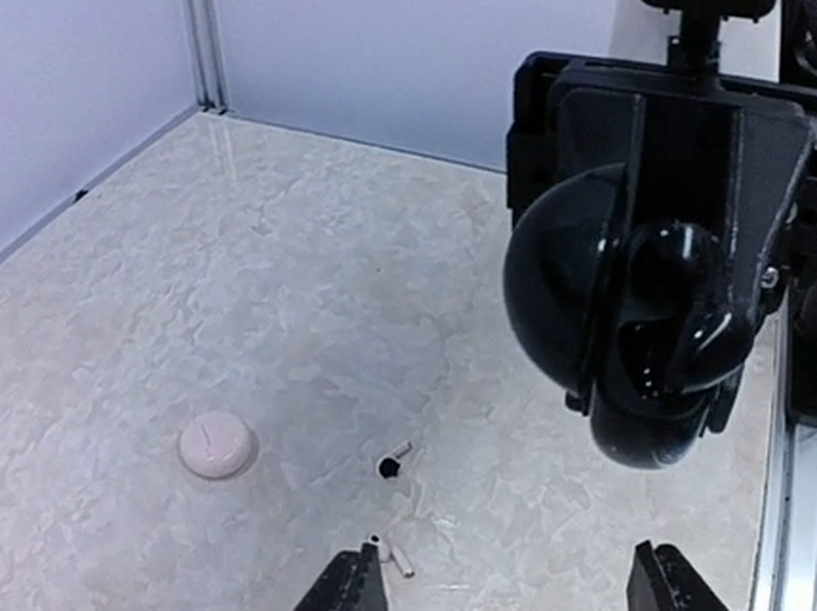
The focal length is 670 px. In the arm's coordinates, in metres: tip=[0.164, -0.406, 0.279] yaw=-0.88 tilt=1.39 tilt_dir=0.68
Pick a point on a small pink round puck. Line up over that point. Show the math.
Small pink round puck: pixel (218, 444)
Spot straight below the gripper: below the picture
Error right in the picture ~ -0.173 m
Error up in the picture ~ 0.202 m
Picture right, in the arm's axes = (cos(yaw), sin(yaw)) = (cos(-0.88), sin(-0.88)) = (0.637, -0.771)
Picture up, in the arm's axes = (-sin(yaw), cos(yaw)) = (0.771, 0.637)
Move = error right * picture right + error up * picture up = -0.173 * (0.637, -0.771) + 0.202 * (0.771, 0.637) = (0.046, 0.262) m
New position = tip + move = (0.164, -0.406) + (0.046, 0.262) = (0.210, -0.144) m
Distance to move = sqrt(0.046**2 + 0.262**2) = 0.266 m
Already lined up (within 0.02 m)? 0.266 >= 0.02, so no
